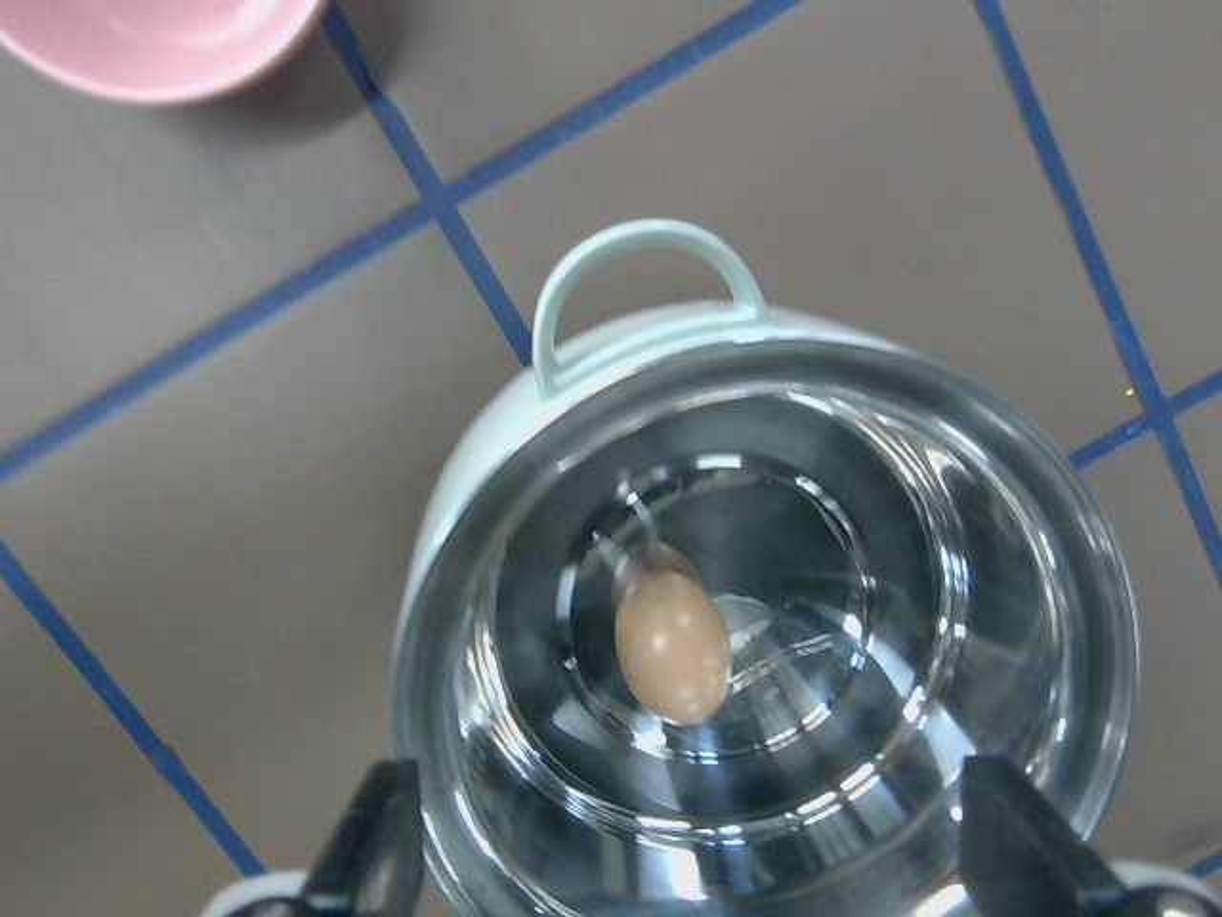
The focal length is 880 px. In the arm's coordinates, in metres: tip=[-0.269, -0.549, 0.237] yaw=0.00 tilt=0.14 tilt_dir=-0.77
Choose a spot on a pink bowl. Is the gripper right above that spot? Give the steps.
Pink bowl: at (155, 52)
Where the gripper would land: (596, 506)
Gap right in the picture ≈ -0.159 m
Gap up in the picture ≈ 0.172 m
Picture right, in the arm's axes = (cos(yaw), sin(yaw)) = (cos(0.00), sin(0.00)) = (1.000, 0.000)
Picture up, in the arm's axes = (-sin(yaw), cos(yaw)) = (0.000, 1.000)
Move = gap right × picture right + gap up × picture up = -0.159 × (1.000, 0.000) + 0.172 × (0.000, 1.000) = (-0.159, 0.172) m
New position = tip + move = (-0.269, -0.549) + (-0.159, 0.172) = (-0.428, -0.377) m
Length of the move = √((-0.159)² + 0.172²) = 0.234 m
Lined up (within 0.02 m)? 0.234 ≥ 0.02, so no
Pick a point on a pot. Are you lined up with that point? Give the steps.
Pot: at (909, 564)
Where the gripper would land: (596, 506)
Gap right in the picture ≈ 0.125 m
Gap up in the picture ≈ -0.026 m
Picture right, in the arm's axes = (cos(yaw), sin(yaw)) = (cos(0.00), sin(0.00)) = (1.000, 0.000)
Picture up, in the arm's axes = (-sin(yaw), cos(yaw)) = (0.000, 1.000)
Move = gap right × picture right + gap up × picture up = 0.125 × (1.000, 0.000) + (-0.026) × (0.000, 1.000) = (0.125, -0.026) m
New position = tip + move = (-0.269, -0.549) + (0.125, -0.026) = (-0.144, -0.575) m
Length of the move = √(0.125² + (-0.026)²) = 0.128 m
Lined up (within 0.02 m)? 0.128 ≥ 0.02, so no
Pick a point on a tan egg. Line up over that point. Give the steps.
Tan egg: at (673, 640)
Where the gripper would land: (596, 506)
Gap right in the picture ≈ 0.024 m
Gap up in the picture ≈ -0.043 m
Picture right, in the arm's axes = (cos(yaw), sin(yaw)) = (cos(0.00), sin(0.00)) = (1.000, 0.000)
Picture up, in the arm's axes = (-sin(yaw), cos(yaw)) = (0.000, 1.000)
Move = gap right × picture right + gap up × picture up = 0.024 × (1.000, 0.000) + (-0.043) × (0.000, 1.000) = (0.024, -0.043) m
New position = tip + move = (-0.269, -0.549) + (0.024, -0.043) = (-0.245, -0.592) m
Length of the move = √(0.024² + (-0.043)²) = 0.049 m
Already lined up (within 0.02 m)? 0.049 ≥ 0.02, so no
